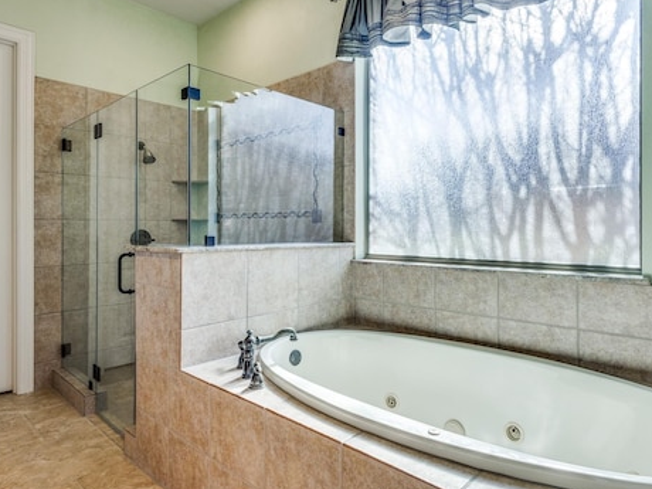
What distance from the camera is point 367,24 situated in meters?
2.25

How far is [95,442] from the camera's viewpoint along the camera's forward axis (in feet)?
7.21

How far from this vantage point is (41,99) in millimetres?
2783

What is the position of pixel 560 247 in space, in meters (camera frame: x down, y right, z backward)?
(0.01, 1.00, -1.83)

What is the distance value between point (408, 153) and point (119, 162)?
1.63 meters

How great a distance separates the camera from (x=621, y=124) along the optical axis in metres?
1.65

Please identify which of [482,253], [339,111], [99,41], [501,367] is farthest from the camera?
[99,41]

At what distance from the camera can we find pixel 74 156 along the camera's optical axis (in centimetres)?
281

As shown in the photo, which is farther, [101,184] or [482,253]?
[101,184]

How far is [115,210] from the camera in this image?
2512 millimetres

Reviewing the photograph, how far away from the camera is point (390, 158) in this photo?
7.99ft

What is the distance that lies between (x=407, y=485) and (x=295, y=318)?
4.13ft

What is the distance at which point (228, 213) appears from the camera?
2.00 metres

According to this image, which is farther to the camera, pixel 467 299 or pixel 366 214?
pixel 366 214

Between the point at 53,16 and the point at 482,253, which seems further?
the point at 53,16

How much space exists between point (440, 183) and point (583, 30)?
2.90 ft

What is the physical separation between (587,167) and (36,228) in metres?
3.10

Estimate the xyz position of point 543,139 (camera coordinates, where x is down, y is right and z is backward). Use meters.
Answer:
(-0.46, 0.95, -1.86)

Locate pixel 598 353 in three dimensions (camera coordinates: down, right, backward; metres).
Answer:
(0.41, 1.04, -1.66)

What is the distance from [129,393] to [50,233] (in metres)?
1.32

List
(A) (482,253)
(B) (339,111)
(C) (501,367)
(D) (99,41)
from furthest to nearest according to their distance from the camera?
1. (D) (99,41)
2. (B) (339,111)
3. (A) (482,253)
4. (C) (501,367)

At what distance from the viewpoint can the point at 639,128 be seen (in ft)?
5.21

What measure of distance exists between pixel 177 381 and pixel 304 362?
1.79 ft
